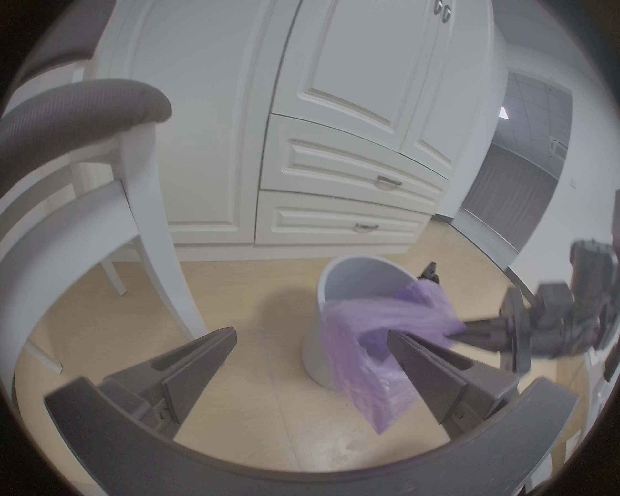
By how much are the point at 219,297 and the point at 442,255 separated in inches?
52.51

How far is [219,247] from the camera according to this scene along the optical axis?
488 millimetres

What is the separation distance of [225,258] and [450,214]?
8.019 ft

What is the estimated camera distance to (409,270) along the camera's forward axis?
755mm

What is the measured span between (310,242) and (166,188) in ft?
1.52

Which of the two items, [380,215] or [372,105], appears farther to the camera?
[380,215]

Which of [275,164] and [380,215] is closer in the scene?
[275,164]

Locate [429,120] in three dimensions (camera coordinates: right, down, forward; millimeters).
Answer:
(394, -422, 387)

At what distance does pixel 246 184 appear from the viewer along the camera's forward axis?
38.9cm

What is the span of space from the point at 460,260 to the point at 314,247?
1.24 meters

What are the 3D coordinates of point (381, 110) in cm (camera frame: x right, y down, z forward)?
(19.4, -37.2, 34.7)

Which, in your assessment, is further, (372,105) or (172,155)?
(372,105)

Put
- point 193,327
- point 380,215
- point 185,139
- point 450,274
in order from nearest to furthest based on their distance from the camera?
point 193,327 < point 185,139 < point 380,215 < point 450,274

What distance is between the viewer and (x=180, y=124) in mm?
247

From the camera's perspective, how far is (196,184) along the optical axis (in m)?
0.34

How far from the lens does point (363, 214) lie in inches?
22.63

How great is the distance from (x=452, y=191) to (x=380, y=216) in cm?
166.1

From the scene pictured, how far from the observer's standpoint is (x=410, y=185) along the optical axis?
1.760 feet

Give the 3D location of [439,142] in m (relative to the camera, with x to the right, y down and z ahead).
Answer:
(0.481, -0.392, 0.451)

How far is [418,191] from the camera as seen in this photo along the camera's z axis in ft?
1.86

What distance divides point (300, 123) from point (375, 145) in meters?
0.22

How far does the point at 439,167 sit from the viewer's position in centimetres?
52.2

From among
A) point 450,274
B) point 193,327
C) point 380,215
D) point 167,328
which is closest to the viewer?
point 193,327
